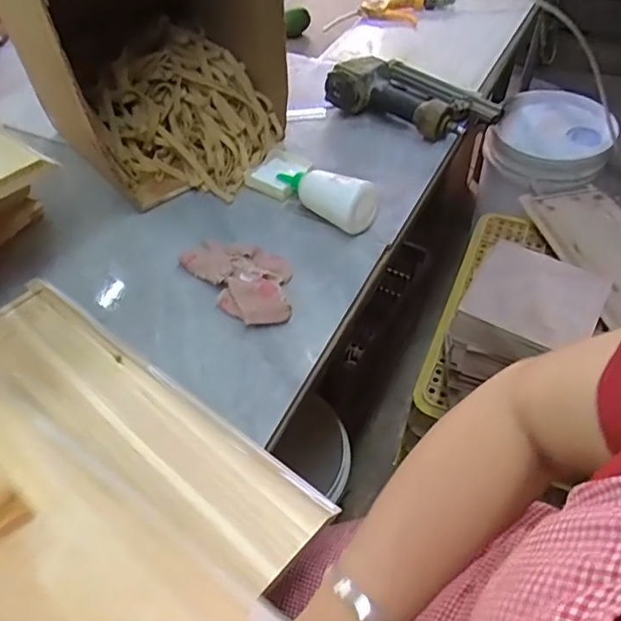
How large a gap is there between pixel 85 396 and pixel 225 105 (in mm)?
449

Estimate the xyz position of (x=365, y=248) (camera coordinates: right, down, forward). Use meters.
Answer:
(0.068, -0.076, 0.671)

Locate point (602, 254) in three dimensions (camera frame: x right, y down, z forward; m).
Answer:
(0.599, -0.114, 1.117)

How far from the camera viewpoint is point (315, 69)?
36.91 inches

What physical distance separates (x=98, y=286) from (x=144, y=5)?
0.43 meters

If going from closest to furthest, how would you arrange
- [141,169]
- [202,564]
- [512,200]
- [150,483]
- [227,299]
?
[202,564] < [150,483] < [227,299] < [141,169] < [512,200]

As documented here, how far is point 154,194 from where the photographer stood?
744 millimetres

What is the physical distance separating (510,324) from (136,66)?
2.073 feet

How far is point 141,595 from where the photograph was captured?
0.38 metres

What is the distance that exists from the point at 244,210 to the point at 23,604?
49.8cm

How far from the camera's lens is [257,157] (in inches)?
30.35

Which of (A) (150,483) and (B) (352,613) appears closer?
(B) (352,613)

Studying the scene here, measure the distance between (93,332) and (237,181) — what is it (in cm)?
28.8

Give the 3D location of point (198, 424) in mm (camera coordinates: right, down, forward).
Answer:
(-105, 107, 504)

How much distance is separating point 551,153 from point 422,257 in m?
0.47

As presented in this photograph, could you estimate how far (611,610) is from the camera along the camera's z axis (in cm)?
16.5

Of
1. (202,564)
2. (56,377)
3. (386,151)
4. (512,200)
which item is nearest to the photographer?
(202,564)

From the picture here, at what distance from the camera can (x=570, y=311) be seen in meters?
0.78

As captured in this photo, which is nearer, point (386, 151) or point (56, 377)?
point (56, 377)

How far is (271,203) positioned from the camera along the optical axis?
0.72m

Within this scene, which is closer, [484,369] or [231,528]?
[231,528]

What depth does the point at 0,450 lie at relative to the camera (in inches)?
18.37

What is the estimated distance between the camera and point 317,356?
0.56 m
